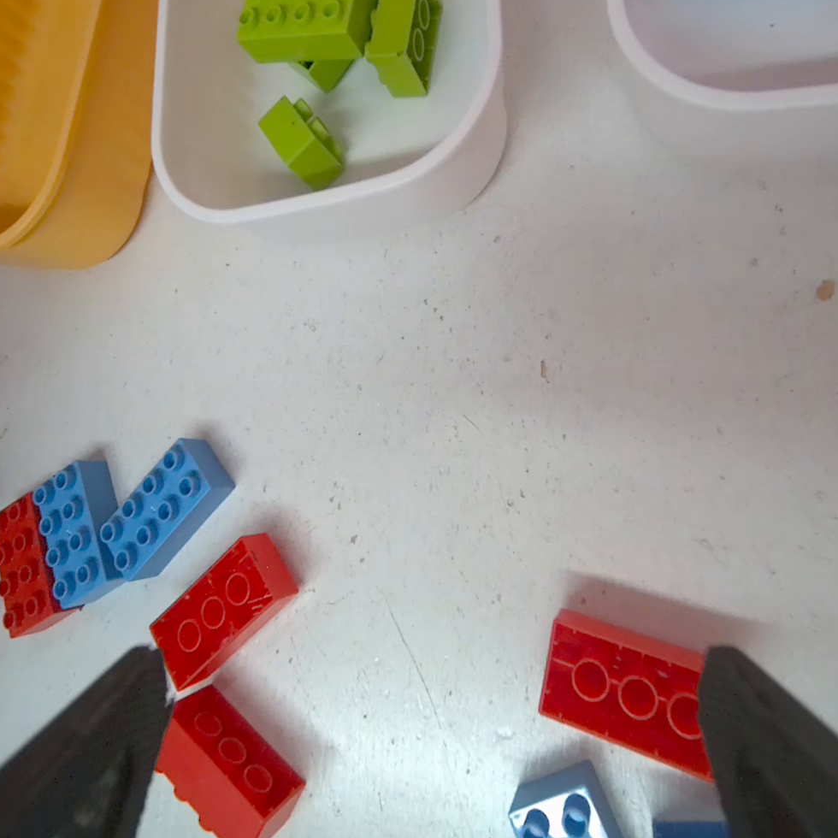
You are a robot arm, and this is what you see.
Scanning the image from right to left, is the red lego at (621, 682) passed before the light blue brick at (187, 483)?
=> yes
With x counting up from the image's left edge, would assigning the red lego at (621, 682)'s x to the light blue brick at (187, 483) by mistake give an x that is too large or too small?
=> too large
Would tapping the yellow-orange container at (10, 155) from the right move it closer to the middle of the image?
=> no
